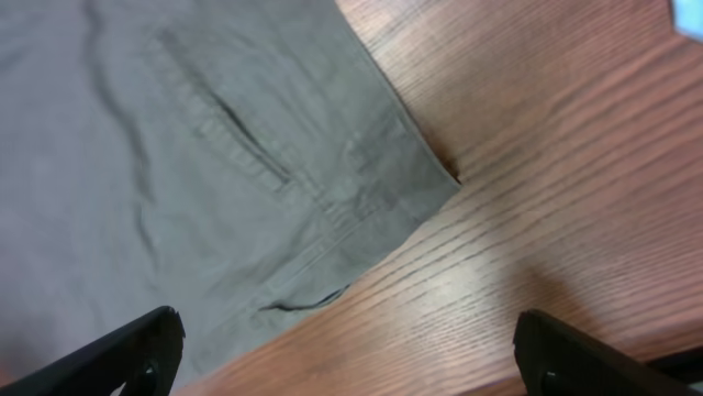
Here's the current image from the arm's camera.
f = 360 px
what is distance between the spot at (501, 259) and the spot at (436, 59)
(in cm)

About 14.2 centimeters, straight-line.

So how far away from us is the spot at (457, 243) in this picture? (in cm)

It's about 25.2 centimeters away.

What's the depth of the spot at (194, 36) in this frame? (in cm)

Close to 24.0 centimeters.

is the spot at (598, 359) more distant from the lens than the spot at (56, 194)
Reply YES or NO.

NO

The spot at (598, 359) and the spot at (457, 243): distance? (in cm)

Roughly 18.9 centimeters in a straight line.

the depth at the spot at (501, 259)? (in cm)

Somewhere near 25.0 centimeters.

